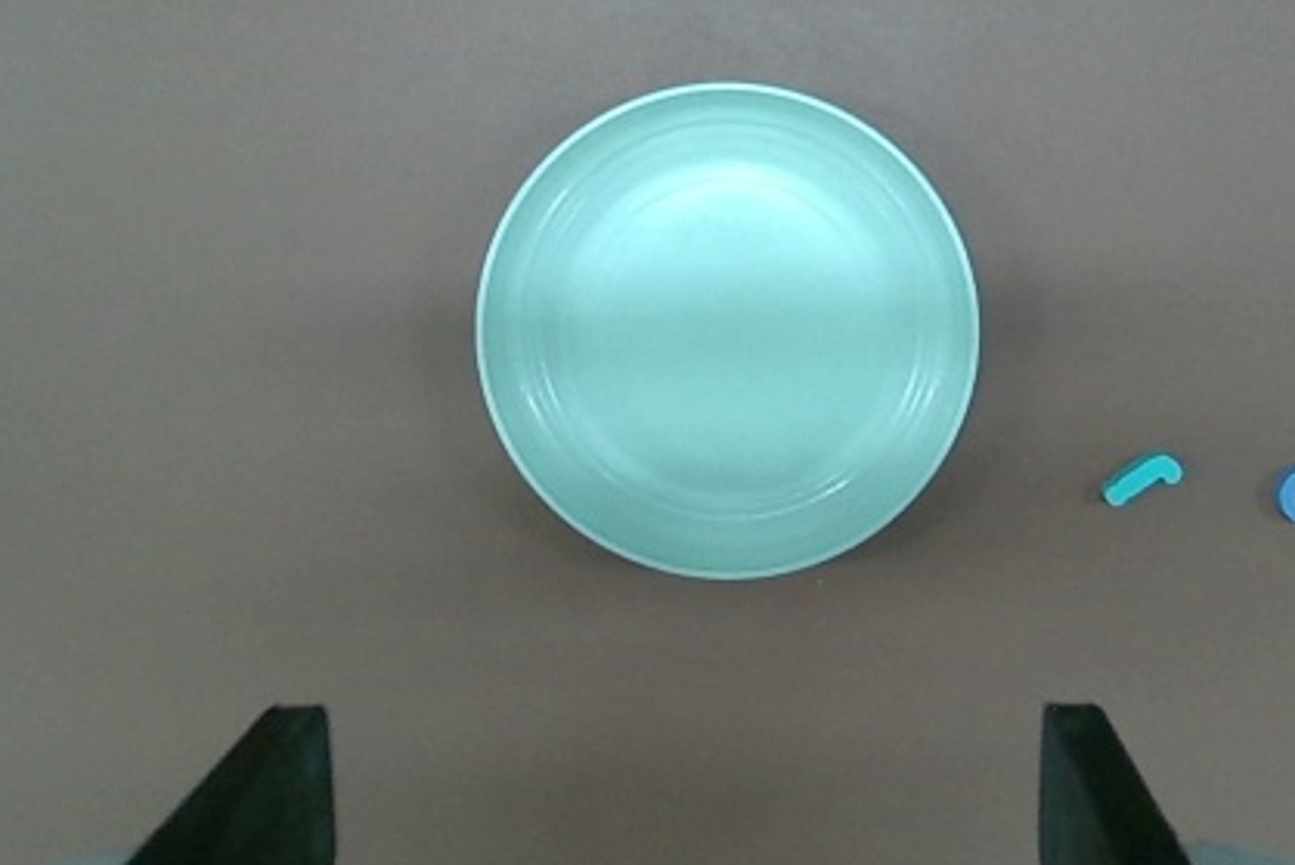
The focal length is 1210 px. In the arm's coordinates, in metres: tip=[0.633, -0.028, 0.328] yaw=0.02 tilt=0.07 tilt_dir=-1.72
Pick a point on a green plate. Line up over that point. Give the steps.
Green plate: at (726, 327)
Where the gripper would land: (749, 304)
Offset right in the picture ≈ -0.009 m
Offset up in the picture ≈ -0.009 m
Picture right, in the arm's axes = (cos(yaw), sin(yaw)) = (cos(0.02), sin(0.02)) = (1.000, 0.020)
Picture up, in the arm's axes = (-sin(yaw), cos(yaw)) = (-0.020, 1.000)
Move = offset right × picture right + offset up × picture up = -0.009 × (1.000, 0.020) + (-0.009) × (-0.020, 1.000) = (-0.009, -0.009) m
Target = tip + move = (0.633, -0.028) + (-0.009, -0.009) = (0.624, -0.037) m
Distance to move = √((-0.009)² + (-0.009)²) = 0.013 m
Lined up before the move (within 0.02 m)? 0.013 < 0.02, so yes
